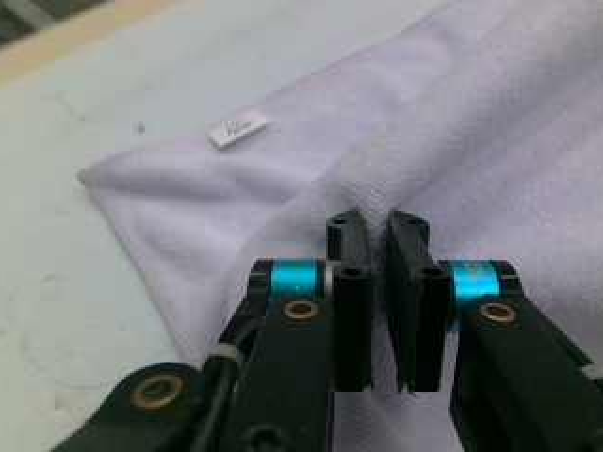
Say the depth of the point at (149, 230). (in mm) Close to 193 millimeters.
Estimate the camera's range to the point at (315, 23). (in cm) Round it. The depth is 27 centimeters.
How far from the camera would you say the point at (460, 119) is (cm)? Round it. 12 centimeters or so.
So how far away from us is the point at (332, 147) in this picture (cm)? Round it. Maybe 21 centimeters.
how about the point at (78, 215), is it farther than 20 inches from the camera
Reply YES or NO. NO
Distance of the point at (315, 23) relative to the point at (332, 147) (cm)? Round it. Somewhere around 11 centimeters.
